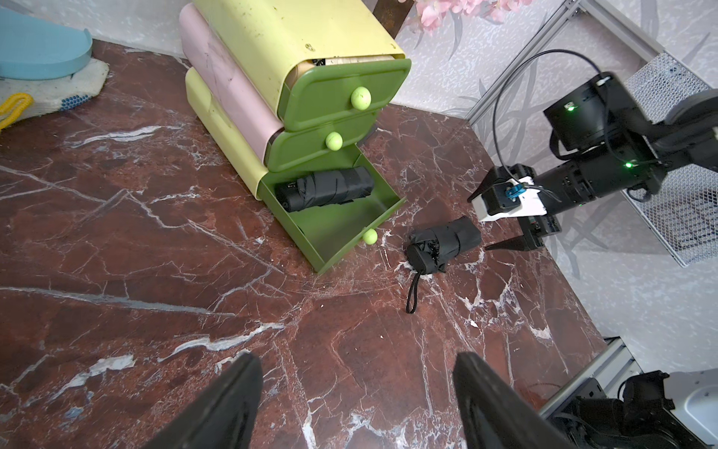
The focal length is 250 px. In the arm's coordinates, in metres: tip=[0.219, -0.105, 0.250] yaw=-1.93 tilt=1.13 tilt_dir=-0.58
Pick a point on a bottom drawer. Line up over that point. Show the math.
Bottom drawer: at (325, 229)
Going straight down, the gripper lands at: (265, 394)
Gap right in the picture ~ 0.052 m
Gap up in the picture ~ 0.214 m
Picture right, in the arm's axes = (cos(yaw), sin(yaw)) = (cos(-1.93), sin(-1.93)) = (-0.352, -0.936)
Picture up, in the arm's axes = (-sin(yaw), cos(yaw)) = (0.936, -0.352)
Move = gap right * picture right + gap up * picture up = 0.052 * (-0.352, -0.936) + 0.214 * (0.936, -0.352) = (0.182, -0.124) m
New position = tip + move = (0.219, -0.105) + (0.182, -0.124) = (0.401, -0.229) m
Length of the move = sqrt(0.182**2 + (-0.124)**2) = 0.220 m
Lined up before the move (within 0.02 m)? 0.220 >= 0.02, so no
